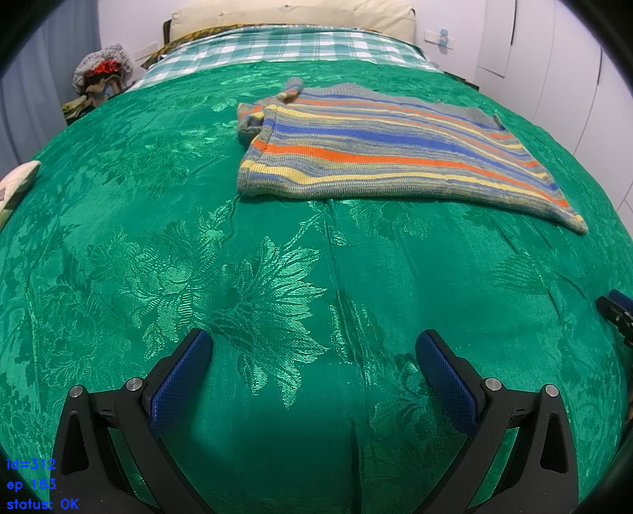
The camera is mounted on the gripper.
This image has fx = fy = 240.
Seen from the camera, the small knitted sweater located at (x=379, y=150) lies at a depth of 158 mm.
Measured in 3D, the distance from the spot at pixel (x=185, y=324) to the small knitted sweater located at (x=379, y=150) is 163 mm.
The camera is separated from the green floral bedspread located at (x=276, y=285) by 109 mm.
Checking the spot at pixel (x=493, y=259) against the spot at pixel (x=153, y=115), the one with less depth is the spot at pixel (x=493, y=259).
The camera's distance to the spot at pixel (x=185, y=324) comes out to 96 mm.
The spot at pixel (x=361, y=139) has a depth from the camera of 161 mm.
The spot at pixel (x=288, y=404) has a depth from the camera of 79 mm.
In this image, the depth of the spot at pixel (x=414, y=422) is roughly 74 mm.
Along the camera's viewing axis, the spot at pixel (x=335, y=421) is 75 mm out.
